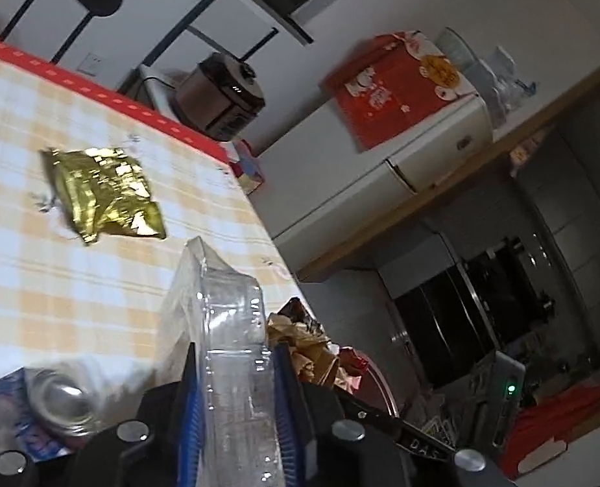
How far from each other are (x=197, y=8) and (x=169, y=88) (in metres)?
0.326

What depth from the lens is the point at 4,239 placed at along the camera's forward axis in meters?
0.260

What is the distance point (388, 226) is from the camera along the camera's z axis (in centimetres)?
216.6

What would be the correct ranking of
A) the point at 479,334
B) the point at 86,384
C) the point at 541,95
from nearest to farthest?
1. the point at 86,384
2. the point at 541,95
3. the point at 479,334

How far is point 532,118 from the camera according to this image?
70.69 inches

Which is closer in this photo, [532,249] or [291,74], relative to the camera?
[291,74]

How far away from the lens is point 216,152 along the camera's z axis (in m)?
0.664

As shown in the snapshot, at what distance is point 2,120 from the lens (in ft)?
1.014

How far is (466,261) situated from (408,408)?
1596mm

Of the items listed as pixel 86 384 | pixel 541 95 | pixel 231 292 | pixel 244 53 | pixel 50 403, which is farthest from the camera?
pixel 541 95

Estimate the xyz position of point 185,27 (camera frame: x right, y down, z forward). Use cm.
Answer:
(-39.4, -80.4, 128.0)

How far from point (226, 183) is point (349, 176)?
1183 mm

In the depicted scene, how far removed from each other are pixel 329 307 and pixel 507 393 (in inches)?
91.29

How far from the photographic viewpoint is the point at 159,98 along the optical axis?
1.261 meters

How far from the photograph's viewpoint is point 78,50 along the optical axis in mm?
1132

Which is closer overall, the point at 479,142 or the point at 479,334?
the point at 479,142

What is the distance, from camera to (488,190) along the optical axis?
3588 millimetres

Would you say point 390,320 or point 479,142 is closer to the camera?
point 479,142

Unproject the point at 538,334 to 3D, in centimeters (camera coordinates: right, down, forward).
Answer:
(229.0, 81.5, 322.6)

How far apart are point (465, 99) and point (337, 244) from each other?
3.533 feet

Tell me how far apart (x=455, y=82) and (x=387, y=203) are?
2.337 ft

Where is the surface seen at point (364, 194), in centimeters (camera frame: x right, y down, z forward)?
(28.9, -21.9, 176.8)

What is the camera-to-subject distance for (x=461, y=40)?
1560mm
